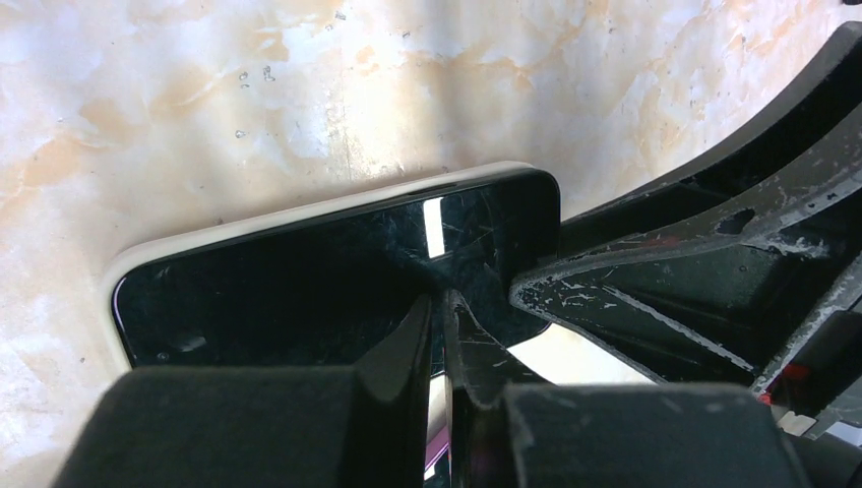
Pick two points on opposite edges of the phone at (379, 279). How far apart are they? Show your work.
True size ≈ 14.5 cm
Edges: (115, 335), (556, 243)
Size in the image = √((556 - 115)² + (335 - 243)²) = 450 px
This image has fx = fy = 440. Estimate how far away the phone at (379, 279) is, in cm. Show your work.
Depth = focal length × true size / size in the image = 440 × 14.5 / 450 = 14.2 cm
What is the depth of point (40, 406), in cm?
11.7
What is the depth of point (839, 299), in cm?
10.0
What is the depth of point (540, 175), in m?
0.161
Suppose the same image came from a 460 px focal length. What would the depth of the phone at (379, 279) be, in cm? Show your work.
Depth = focal length × true size / size in the image = 460 × 14.5 / 450 = 14.8 cm
